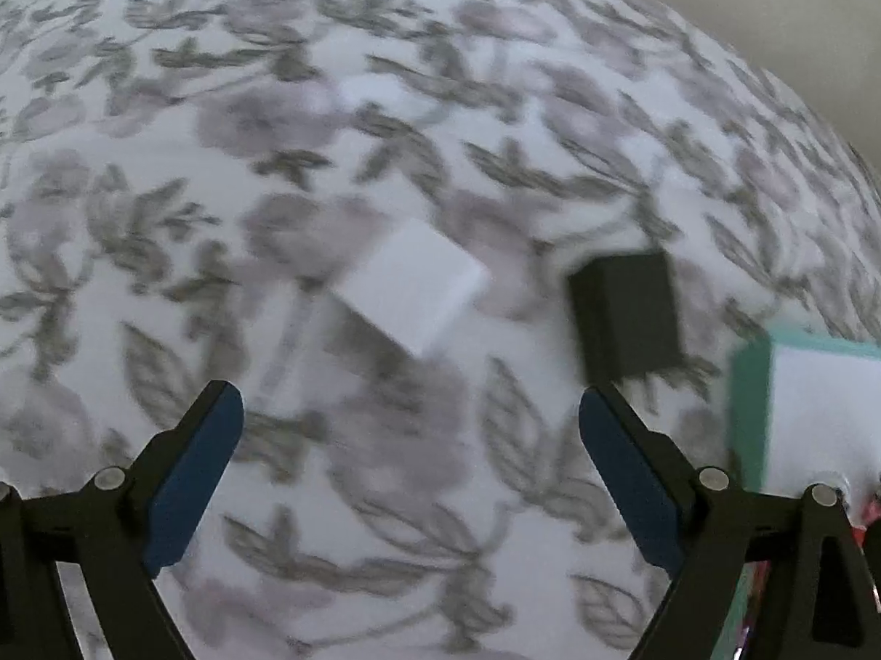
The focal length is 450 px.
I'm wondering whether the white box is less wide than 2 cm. no
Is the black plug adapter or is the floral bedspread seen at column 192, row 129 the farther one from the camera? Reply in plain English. The floral bedspread sits farther back.
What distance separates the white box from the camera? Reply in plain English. Maybe 15.1 cm.
